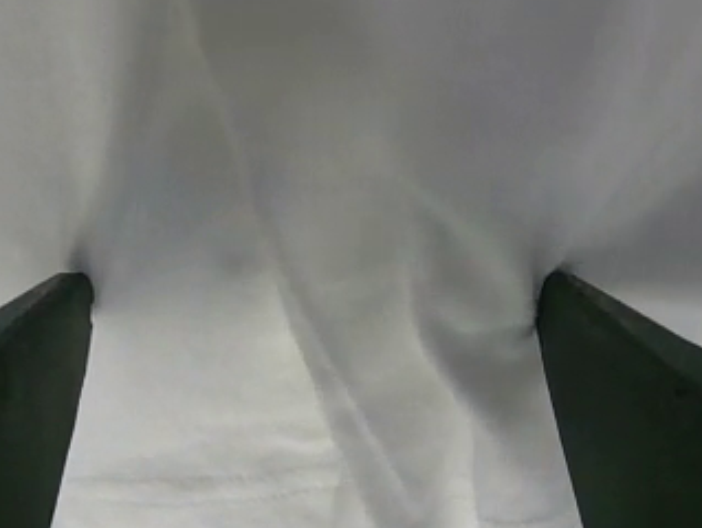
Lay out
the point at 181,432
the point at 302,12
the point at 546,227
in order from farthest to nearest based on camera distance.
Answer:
the point at 181,432 > the point at 546,227 > the point at 302,12

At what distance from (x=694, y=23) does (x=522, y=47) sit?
2.3 centimetres

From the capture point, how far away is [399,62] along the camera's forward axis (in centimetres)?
11.9

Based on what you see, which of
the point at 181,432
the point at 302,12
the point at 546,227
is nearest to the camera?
the point at 302,12

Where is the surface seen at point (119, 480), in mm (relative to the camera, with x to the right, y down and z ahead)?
(-50, 46, 188)

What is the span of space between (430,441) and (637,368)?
0.069m

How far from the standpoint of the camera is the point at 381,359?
0.511 ft

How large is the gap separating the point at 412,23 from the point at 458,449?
90mm

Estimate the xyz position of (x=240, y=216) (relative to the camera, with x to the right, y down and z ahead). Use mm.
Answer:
(-18, -8, 138)

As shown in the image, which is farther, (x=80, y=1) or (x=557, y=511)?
(x=557, y=511)

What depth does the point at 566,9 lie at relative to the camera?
0.373 ft

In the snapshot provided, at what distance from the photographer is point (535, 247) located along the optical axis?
139 millimetres

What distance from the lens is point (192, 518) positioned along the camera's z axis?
19.6 cm

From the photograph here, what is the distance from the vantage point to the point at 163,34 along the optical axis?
11.7cm

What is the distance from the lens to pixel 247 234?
0.140 meters

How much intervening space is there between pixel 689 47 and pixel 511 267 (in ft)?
0.143

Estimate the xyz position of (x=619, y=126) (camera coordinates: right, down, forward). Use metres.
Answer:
(0.039, -0.020, 0.125)

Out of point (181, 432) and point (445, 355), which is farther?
point (181, 432)

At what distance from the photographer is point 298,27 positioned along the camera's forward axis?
116 mm

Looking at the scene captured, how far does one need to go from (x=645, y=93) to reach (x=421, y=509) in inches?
4.01

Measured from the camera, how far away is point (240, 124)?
0.126m

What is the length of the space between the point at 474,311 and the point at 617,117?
4.1cm
